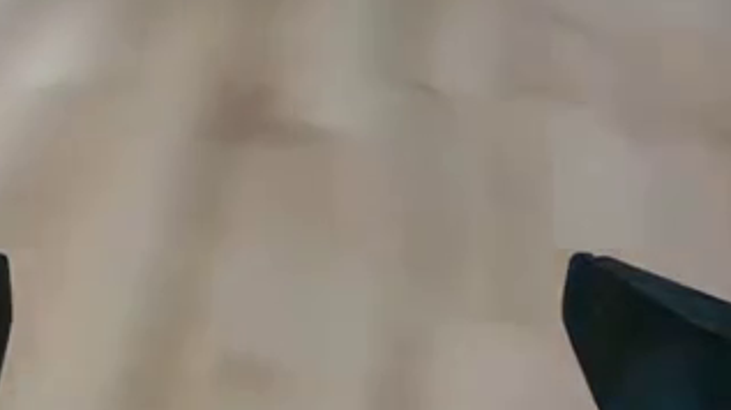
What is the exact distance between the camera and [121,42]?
0.460 m

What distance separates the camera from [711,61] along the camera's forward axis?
508 mm

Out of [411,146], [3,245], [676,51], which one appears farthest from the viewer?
[676,51]

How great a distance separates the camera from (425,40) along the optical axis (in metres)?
0.492

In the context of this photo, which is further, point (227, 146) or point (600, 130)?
point (600, 130)

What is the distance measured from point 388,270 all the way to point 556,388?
0.294 feet

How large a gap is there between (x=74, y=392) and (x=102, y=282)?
5.7cm

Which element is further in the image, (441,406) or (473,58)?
(473,58)

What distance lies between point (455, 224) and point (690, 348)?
31.1 cm

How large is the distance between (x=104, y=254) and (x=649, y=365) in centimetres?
31.1

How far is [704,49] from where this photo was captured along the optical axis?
20.25 inches

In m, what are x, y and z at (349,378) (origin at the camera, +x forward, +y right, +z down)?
(0.342, -0.009, 0.077)

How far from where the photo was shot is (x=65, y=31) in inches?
18.19

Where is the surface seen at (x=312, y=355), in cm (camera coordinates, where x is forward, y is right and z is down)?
(34.5, -2.6, 6.8)

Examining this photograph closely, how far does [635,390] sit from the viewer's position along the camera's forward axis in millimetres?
100

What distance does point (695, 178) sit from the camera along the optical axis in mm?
443

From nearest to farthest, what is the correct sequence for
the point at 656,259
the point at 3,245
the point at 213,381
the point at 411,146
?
the point at 213,381 → the point at 3,245 → the point at 656,259 → the point at 411,146

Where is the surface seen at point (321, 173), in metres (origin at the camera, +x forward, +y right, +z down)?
(0.412, -0.025, -0.017)

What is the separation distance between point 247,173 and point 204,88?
7.3 cm

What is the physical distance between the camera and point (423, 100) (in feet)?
1.501

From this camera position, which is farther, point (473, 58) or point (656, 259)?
point (473, 58)

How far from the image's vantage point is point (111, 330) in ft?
1.108

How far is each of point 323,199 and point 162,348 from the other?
0.118m
